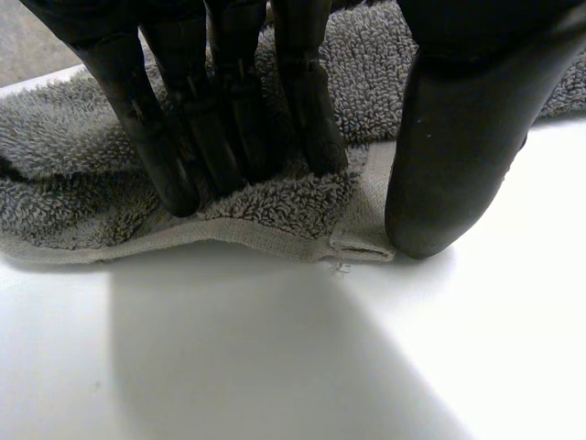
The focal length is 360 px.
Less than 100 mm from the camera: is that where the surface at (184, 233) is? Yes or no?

no

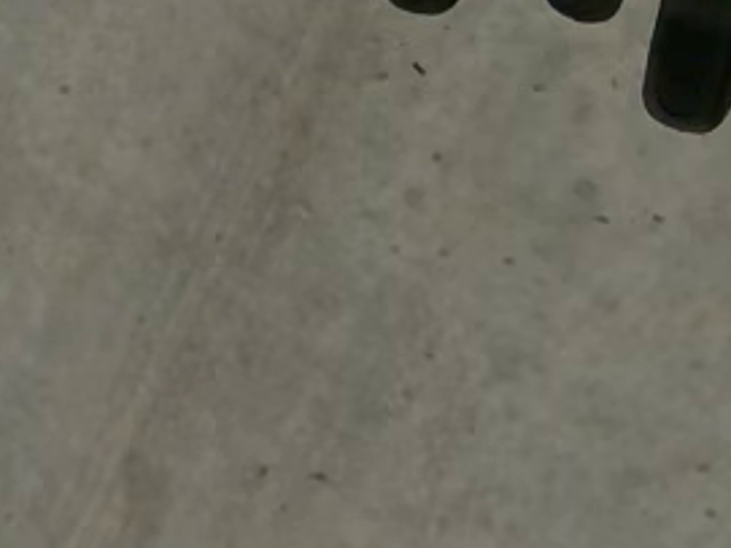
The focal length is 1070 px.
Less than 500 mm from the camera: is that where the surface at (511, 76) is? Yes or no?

no

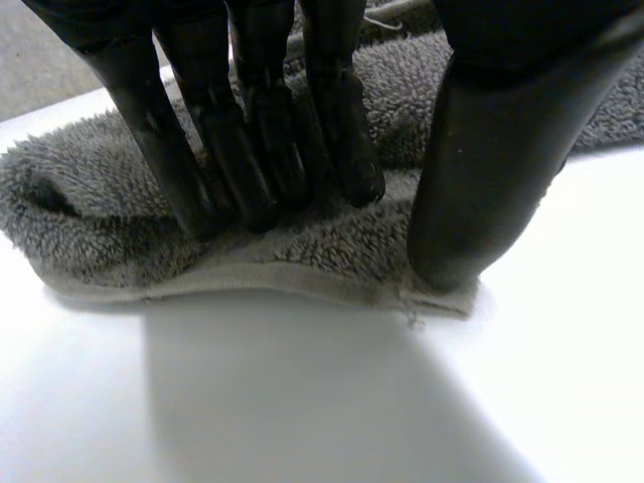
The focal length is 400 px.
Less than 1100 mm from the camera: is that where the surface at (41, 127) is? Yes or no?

yes

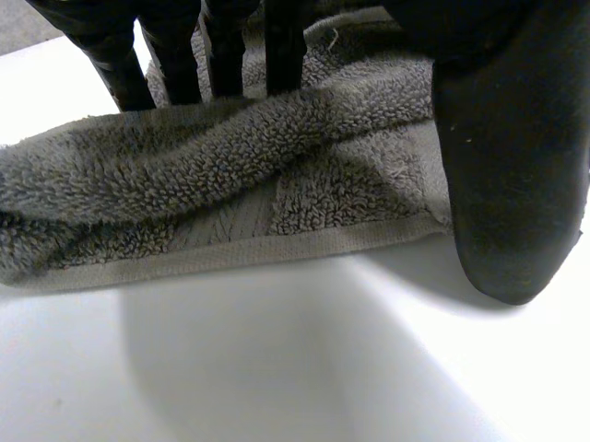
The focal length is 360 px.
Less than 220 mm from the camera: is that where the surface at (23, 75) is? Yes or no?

no

